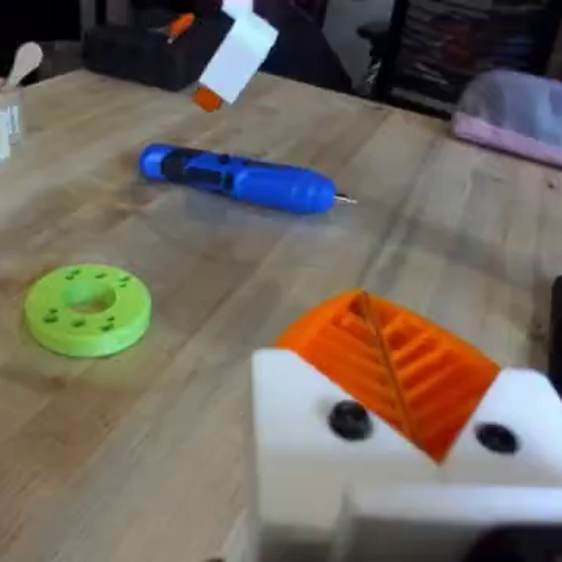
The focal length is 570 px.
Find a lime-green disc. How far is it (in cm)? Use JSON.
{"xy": [89, 298], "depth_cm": 42.9}
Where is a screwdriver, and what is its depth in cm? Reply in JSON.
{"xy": [286, 188], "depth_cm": 56.2}
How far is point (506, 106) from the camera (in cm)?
77.3
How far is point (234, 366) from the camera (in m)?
0.401
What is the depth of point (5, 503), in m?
0.300
